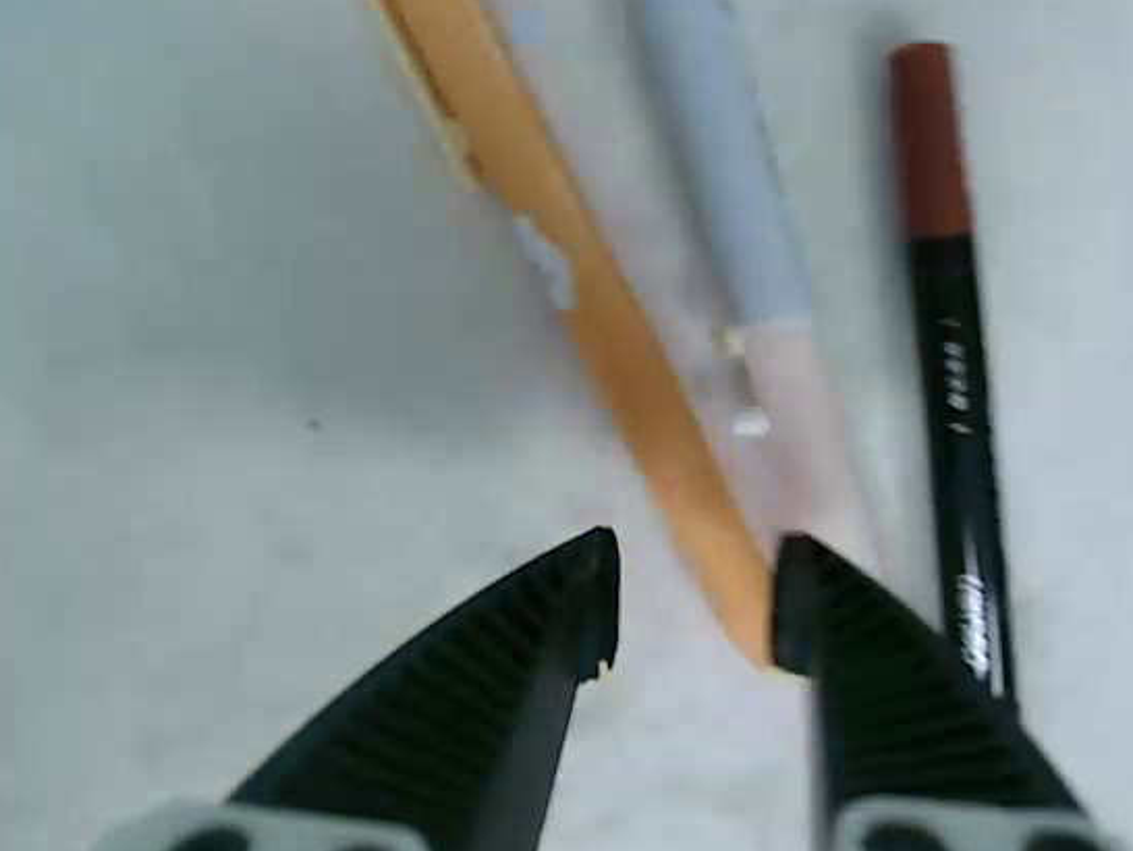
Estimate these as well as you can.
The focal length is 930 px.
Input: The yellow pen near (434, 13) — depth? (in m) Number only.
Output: 0.128
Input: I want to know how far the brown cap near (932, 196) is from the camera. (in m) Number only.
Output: 0.140
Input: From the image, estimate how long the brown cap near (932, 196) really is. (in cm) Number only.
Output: 2.8
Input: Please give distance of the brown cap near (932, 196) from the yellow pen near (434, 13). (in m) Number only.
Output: 0.076
